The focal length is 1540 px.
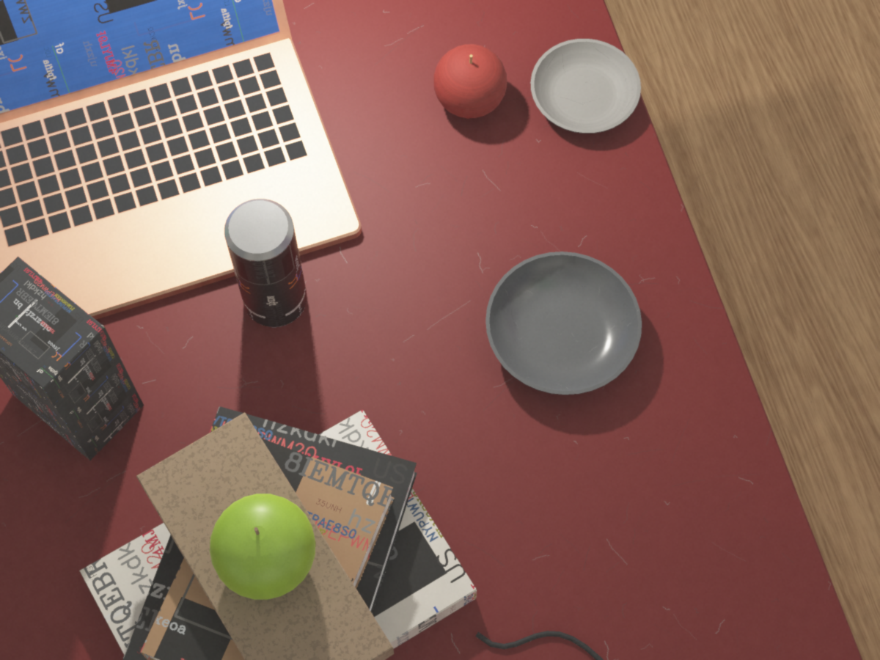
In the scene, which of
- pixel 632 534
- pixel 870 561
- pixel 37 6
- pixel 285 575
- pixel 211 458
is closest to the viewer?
pixel 285 575

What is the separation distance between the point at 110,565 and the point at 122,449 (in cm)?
10.5

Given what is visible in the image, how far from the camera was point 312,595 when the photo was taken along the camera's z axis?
1083 millimetres

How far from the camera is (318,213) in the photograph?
4.282 feet

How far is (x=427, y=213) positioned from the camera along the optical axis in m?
1.32

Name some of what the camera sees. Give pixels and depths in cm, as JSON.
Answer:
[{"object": "can", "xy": [266, 262], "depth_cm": 116.0}]

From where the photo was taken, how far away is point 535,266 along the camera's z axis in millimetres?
1277

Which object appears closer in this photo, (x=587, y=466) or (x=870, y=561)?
(x=587, y=466)

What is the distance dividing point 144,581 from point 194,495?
0.326ft

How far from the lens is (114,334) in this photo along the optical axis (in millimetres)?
1274

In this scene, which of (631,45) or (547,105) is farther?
(631,45)

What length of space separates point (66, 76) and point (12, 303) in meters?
0.30

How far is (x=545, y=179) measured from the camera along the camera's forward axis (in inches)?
52.43

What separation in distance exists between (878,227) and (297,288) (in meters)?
1.23

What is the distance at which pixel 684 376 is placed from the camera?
125.9 centimetres

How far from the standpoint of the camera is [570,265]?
128.0 cm

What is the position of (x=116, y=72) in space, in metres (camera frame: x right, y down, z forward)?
(-0.282, -0.225, 1.343)

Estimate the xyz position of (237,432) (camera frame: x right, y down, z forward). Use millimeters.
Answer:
(-148, 75, 1131)
